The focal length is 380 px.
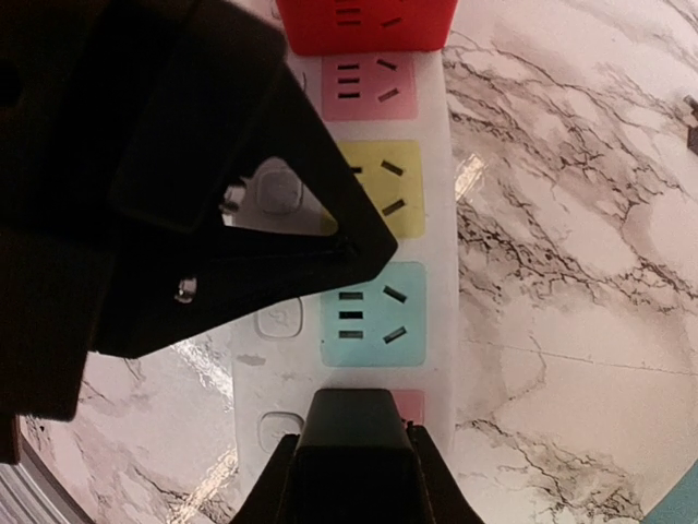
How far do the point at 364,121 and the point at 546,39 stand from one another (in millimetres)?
121

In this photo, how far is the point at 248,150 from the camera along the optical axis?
0.056 meters

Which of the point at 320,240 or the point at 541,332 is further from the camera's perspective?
the point at 541,332

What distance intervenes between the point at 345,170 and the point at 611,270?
0.460 ft

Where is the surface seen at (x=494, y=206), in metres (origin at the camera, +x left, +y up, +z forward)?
(-0.065, 0.022, 0.149)

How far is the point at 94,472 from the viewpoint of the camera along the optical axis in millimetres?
156

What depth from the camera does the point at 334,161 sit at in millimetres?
72

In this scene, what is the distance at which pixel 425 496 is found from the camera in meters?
0.064

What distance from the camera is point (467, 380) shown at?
14.4 cm

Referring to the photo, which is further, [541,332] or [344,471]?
[541,332]

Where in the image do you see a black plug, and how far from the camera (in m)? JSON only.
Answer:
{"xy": [354, 420], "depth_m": 0.087}

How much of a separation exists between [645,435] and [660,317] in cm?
6.1

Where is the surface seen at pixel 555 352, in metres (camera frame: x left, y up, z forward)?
(-0.093, -0.040, 0.141)

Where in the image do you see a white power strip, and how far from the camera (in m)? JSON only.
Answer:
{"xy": [436, 218], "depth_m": 0.121}

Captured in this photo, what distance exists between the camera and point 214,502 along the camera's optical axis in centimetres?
14.9

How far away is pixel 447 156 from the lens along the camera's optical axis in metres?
0.122

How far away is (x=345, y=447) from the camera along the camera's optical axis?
0.233 feet

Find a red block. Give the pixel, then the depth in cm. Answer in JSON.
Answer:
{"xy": [363, 22], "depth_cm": 10.9}

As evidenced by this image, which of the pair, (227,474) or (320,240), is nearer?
(320,240)

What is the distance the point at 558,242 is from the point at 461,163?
0.181 ft
